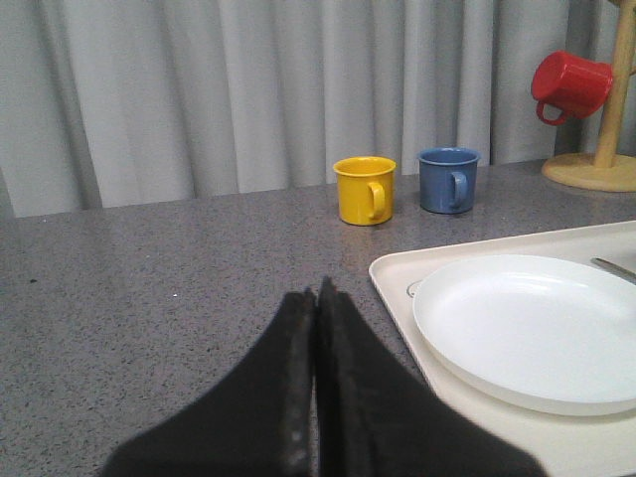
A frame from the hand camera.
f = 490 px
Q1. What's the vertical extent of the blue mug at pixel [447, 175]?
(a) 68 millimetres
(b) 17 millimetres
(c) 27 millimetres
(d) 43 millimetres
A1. (a)

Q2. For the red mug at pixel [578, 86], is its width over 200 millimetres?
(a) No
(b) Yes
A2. (a)

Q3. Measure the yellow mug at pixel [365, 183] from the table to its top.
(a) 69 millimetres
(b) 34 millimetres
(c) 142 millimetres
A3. (a)

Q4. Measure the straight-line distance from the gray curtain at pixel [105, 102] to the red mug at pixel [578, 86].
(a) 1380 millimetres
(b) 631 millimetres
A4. (b)

